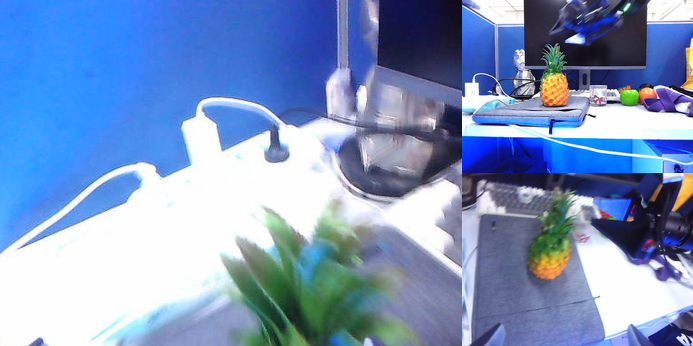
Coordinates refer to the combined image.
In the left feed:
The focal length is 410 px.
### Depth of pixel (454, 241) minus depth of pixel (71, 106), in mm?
-116

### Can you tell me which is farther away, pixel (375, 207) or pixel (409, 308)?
pixel (375, 207)

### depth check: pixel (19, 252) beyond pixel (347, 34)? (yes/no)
no

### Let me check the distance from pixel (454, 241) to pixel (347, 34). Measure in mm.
388

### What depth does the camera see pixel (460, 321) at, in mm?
332

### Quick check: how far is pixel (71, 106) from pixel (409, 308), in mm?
435

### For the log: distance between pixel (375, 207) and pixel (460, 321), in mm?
191

